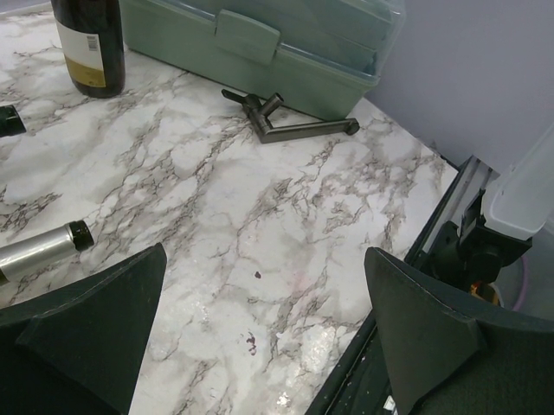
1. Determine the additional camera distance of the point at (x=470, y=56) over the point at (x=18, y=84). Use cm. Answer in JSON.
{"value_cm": 12.7}
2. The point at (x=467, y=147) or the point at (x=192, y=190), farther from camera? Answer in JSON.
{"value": "point at (x=467, y=147)"}
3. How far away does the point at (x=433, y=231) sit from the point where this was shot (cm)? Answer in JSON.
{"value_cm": 55.9}
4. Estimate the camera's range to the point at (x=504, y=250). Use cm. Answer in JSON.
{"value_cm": 39.5}
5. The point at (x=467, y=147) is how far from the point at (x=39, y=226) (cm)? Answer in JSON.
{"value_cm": 74.0}
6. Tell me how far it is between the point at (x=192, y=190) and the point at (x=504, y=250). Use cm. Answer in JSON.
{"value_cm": 39.6}
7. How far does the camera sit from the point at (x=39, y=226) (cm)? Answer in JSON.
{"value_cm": 37.9}
